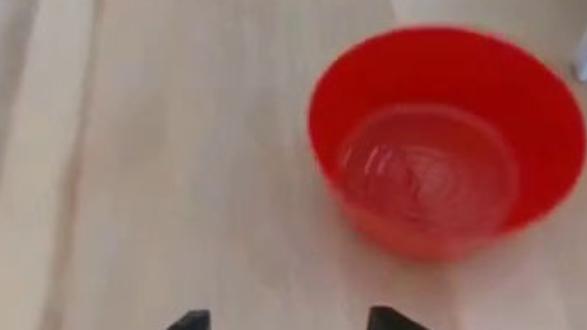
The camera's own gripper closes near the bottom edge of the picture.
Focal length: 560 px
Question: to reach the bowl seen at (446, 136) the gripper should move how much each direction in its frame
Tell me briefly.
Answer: Should be 10.0 cm right, 0.2 cm up and 19.0 cm forward.

